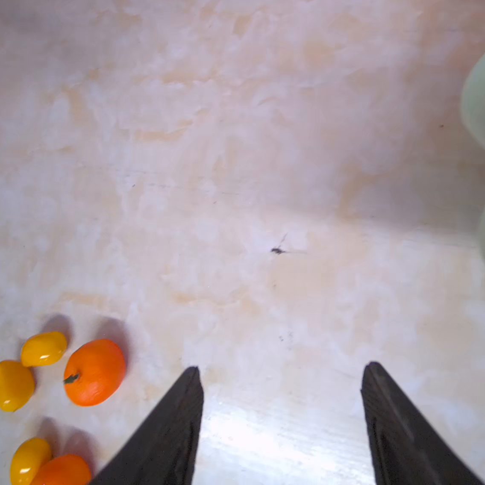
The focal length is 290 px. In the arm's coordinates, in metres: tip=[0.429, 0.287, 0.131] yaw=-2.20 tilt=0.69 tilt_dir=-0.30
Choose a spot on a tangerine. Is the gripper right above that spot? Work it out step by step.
Tangerine: at (95, 366)
Where the gripper would land: (321, 322)
Offset right in the picture ≈ -0.165 m
Offset up in the picture ≈ -0.031 m
Picture right, in the arm's axes = (cos(yaw), sin(yaw)) = (cos(-2.20), sin(-2.20)) = (-0.589, -0.808)
Picture up, in the arm's axes = (-sin(yaw), cos(yaw)) = (0.808, -0.589)
Move = offset right * picture right + offset up * picture up = -0.165 * (-0.589, -0.808) + (-0.031) * (0.808, -0.589) = (0.072, 0.152) m
New position = tip + move = (0.429, 0.287) + (0.072, 0.152) = (0.501, 0.439) m
Distance to move = sqrt(0.072^2 + 0.152^2) = 0.168 m
Lined up (within 0.02 m)? 0.168 >= 0.02, so no
